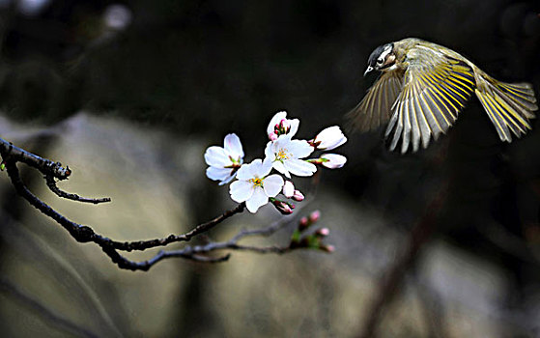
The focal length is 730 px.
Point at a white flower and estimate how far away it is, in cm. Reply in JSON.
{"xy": [255, 184], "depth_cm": 61.9}
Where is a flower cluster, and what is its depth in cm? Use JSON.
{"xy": [275, 159], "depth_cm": 59.7}
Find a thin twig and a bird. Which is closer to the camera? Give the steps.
Thin twig: pixel (71, 195), depth ≈ 53.1 cm
Bird: pixel (434, 96), depth ≈ 60.2 cm
Comparison: 53.1 < 60.2
Answer: thin twig
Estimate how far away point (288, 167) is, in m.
0.601
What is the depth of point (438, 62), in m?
0.612
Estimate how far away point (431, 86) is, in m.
0.604
